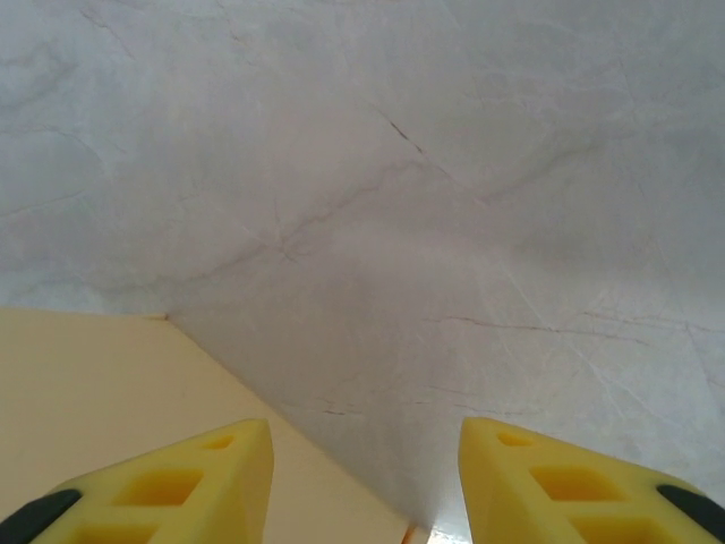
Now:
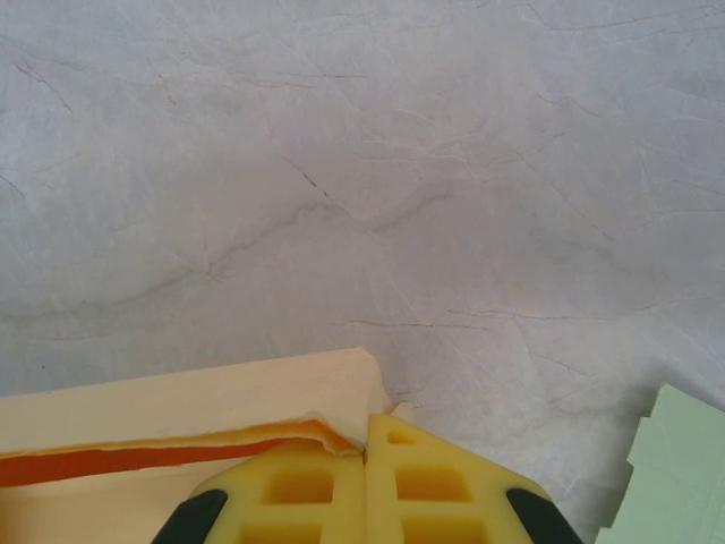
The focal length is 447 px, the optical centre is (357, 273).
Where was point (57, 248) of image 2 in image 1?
[132, 218]
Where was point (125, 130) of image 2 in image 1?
[187, 79]
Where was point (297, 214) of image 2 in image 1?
[383, 177]
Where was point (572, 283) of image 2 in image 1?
out of view
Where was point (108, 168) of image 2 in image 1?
[173, 125]
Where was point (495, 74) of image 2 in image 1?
out of view
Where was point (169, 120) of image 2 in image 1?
[233, 62]
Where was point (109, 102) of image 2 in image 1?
[170, 45]
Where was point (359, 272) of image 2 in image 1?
[462, 255]
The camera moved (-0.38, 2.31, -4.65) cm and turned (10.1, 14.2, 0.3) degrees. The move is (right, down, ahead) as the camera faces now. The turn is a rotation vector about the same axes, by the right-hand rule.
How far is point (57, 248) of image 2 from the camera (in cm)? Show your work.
In image 1: (132, 218)
Lens distortion: small
Corrected for the turn = (132, 218) rotated by (-10.1, -14.2, -0.3) degrees = (-28, 296)
Disparity in x = -28 - 57 = -85 px
Pixels from centre = -28 - 357 = -385 px
Depth = (focal length × move right - pixels from centre × move ahead) / disparity = (447 × (-0.38) - (-385) × (-4.65)) / (-85) = (-169.86 - 1790.25) / (-85) = -1960.11 / (-85) = 23.1 cm
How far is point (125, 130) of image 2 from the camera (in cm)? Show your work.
In image 1: (187, 79)
Lens distortion: small
Corrected for the turn = (187, 79) rotated by (-10.1, -14.2, -0.3) degrees = (59, 149)
Disparity in x = 59 - 125 = -66 px
Pixels from centre = 59 - 357 = -298 px
Depth = (focal length × move right - pixels from centre × move ahead) / disparity = (447 × (-0.38) - (-298) × (-4.65)) / (-66) = (-169.86 - 1385.7) / (-66) = -1555.56 / (-66) = 23.6 cm
